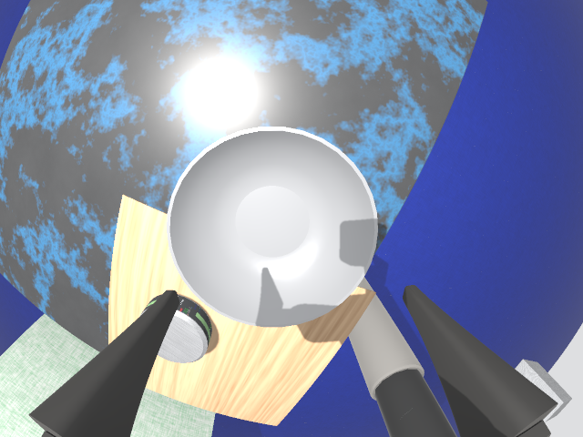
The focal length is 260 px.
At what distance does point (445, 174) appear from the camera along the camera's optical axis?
3.256ft

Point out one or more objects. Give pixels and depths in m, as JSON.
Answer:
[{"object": "can", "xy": [186, 332], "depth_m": 0.238}, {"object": "bowl", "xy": [271, 227], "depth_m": 0.245}]

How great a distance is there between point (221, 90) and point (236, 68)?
0.082 ft

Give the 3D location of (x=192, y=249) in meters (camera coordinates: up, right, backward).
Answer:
(-0.028, -0.088, -0.218)

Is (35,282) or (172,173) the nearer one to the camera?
(172,173)

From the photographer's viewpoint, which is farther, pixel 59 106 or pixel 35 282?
pixel 35 282

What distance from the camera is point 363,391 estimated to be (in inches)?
52.64

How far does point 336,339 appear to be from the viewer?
11.57 inches

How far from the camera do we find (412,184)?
0.248 metres

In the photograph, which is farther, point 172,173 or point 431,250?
point 431,250

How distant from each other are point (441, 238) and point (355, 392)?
1.081 metres

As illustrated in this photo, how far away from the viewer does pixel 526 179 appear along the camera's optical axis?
102.8 centimetres

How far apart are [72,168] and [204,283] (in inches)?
8.23

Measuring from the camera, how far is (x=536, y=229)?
1.124 metres

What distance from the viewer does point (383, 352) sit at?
336 mm

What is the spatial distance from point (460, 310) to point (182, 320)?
1539 mm

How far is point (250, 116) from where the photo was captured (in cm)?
22.1

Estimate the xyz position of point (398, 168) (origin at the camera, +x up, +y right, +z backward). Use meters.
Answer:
(0.050, 0.108, -0.243)
